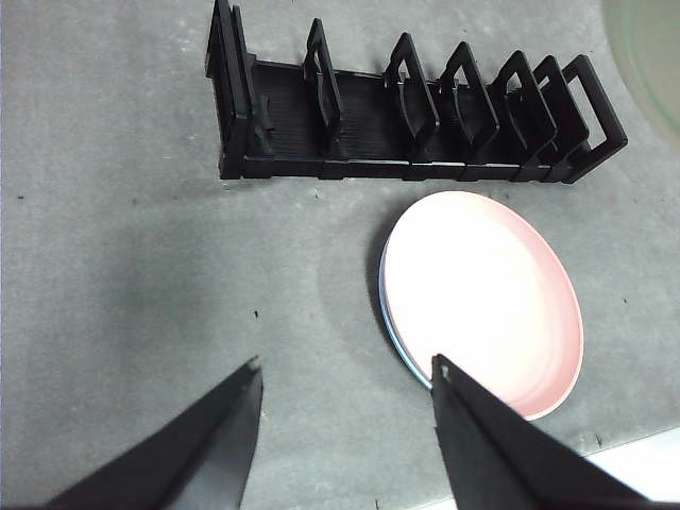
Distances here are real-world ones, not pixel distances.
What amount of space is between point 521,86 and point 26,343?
0.52 m

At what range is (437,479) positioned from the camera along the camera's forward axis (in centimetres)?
35.9

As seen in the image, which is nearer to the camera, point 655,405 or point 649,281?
point 655,405

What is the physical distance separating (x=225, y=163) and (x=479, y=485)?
1.103ft

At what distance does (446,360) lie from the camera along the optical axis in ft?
0.37

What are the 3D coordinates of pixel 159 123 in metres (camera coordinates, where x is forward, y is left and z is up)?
(0.397, 0.154, 0.108)

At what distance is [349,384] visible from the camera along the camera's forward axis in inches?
14.33

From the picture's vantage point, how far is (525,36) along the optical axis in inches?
25.25

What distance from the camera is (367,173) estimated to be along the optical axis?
0.45 metres

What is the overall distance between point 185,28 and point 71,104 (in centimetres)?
13.3

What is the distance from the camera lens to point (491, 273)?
455mm

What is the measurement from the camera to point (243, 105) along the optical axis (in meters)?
0.34

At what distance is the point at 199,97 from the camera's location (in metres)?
0.42

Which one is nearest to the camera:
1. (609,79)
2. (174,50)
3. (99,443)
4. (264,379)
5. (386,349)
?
(99,443)

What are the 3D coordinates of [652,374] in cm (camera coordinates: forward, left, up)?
(47.8, -30.1, -11.8)

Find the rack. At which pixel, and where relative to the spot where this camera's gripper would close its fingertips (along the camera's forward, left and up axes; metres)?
[404,117], offset (0.335, -0.053, 0.161)

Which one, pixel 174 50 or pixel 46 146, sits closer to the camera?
pixel 46 146

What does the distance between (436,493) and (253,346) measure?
0.17 m
